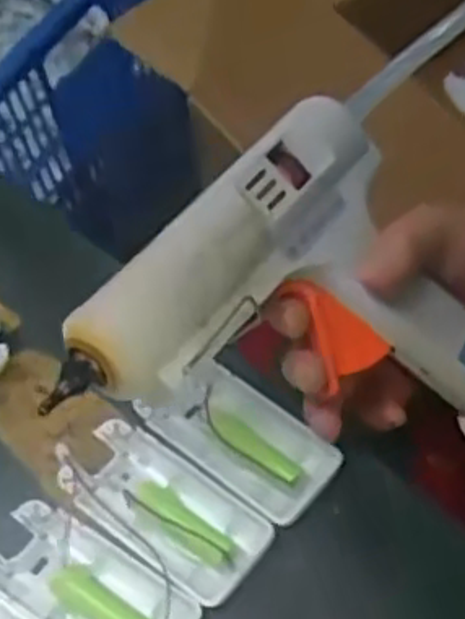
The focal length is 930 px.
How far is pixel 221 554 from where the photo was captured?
1.293 feet

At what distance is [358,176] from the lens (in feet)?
1.373

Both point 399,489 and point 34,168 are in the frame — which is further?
point 34,168

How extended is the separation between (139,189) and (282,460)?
1.058 m

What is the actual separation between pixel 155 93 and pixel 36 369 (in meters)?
0.839

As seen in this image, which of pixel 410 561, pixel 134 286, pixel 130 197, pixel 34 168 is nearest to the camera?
pixel 134 286

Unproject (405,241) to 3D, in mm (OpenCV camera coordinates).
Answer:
(75, -29, 401)

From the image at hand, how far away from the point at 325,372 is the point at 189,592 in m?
0.109

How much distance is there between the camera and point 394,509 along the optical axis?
0.404m

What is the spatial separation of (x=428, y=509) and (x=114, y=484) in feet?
0.465

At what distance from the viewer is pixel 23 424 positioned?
1.468 feet

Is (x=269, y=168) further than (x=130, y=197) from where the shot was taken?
No

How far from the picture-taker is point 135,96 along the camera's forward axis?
123.5 centimetres

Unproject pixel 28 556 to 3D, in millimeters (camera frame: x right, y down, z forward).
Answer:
(-90, 109, 406)

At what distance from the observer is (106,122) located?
4.175 ft

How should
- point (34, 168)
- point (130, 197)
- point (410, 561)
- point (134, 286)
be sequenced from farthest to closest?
1. point (130, 197)
2. point (34, 168)
3. point (410, 561)
4. point (134, 286)

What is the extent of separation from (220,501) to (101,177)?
39.99 inches

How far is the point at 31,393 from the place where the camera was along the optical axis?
0.457 metres

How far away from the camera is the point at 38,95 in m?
1.182

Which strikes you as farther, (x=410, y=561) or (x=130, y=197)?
(x=130, y=197)

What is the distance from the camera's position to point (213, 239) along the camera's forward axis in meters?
0.363

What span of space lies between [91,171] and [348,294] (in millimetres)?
1007

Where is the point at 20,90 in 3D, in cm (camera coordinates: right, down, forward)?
(-24.9, -25.7, 114.2)
